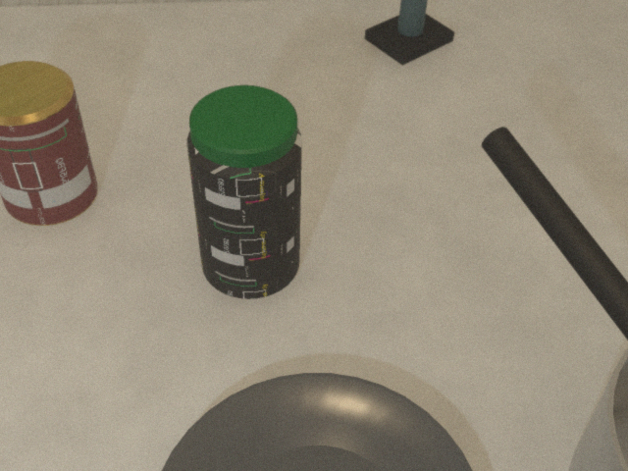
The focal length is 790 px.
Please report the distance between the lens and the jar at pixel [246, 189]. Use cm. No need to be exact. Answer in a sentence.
The range from the camera to the jar at pixel [246, 189] is 50 cm.

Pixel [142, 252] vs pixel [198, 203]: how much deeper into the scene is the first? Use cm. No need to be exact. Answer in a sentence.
The camera's distance to pixel [142, 252] is greater than its distance to pixel [198, 203] by 9 cm.

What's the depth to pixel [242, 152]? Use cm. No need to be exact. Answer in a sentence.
The distance between the lens and pixel [242, 152] is 48 cm.

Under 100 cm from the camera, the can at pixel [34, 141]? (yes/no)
yes

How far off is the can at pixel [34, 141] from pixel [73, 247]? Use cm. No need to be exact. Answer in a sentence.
The 3D distance between pixel [73, 247] and the can at pixel [34, 141] comes to 9 cm.

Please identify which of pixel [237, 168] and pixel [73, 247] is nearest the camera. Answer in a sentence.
Of pixel [237, 168] and pixel [73, 247], the shallower in depth is pixel [237, 168].

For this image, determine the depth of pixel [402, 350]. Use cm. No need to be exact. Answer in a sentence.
Pixel [402, 350] has a depth from the camera of 56 cm.

